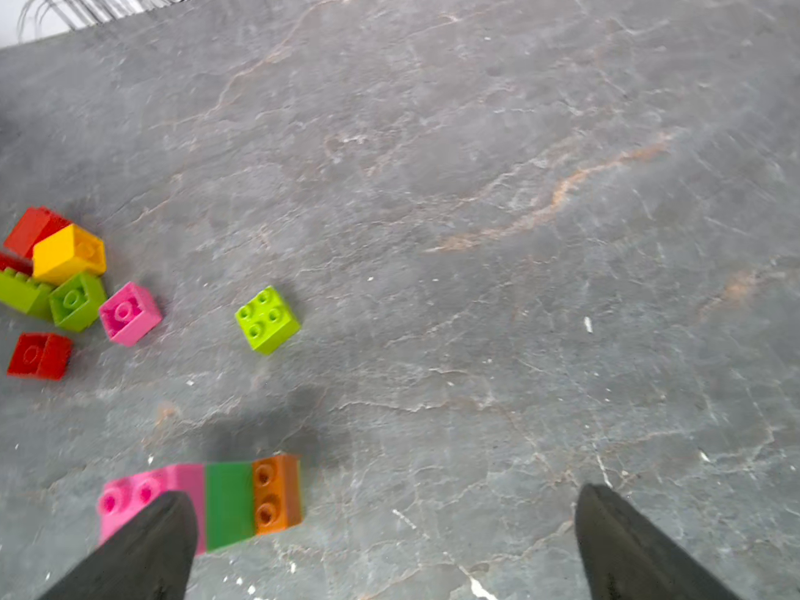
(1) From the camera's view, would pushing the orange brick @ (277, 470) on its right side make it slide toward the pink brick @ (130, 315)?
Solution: Yes
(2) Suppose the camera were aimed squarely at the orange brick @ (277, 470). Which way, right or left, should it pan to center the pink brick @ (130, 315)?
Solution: Left
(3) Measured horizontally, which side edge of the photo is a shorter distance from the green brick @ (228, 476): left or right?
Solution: Left
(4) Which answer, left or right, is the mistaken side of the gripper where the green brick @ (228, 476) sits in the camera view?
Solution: Right
